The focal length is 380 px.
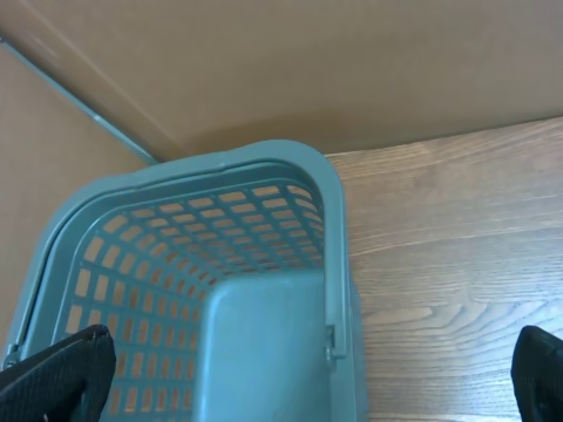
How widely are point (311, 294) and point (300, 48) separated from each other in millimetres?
328

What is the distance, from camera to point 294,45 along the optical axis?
0.47 metres

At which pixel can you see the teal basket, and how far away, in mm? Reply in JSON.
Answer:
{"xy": [183, 281], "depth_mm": 529}

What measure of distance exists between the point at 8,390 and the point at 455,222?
0.53 meters

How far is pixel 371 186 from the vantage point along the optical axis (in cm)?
58.8

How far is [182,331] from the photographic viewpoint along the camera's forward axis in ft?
1.73

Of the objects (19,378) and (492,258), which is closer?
(19,378)

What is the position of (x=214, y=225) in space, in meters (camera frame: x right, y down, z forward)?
(-0.075, 0.016, 0.433)

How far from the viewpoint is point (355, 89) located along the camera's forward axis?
529 mm

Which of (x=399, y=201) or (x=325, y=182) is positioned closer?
(x=325, y=182)

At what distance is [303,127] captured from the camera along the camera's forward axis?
2.026ft

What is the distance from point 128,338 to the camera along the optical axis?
1.458 ft

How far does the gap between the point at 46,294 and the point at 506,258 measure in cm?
51.9

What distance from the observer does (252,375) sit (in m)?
0.52

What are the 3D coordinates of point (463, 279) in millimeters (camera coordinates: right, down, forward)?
(237, 89, 480)

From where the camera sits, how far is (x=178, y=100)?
23.73 inches

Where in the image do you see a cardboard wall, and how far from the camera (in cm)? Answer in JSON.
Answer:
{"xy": [317, 65], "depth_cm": 49.7}

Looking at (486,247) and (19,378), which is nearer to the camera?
(19,378)

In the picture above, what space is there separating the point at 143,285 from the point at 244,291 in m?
0.16
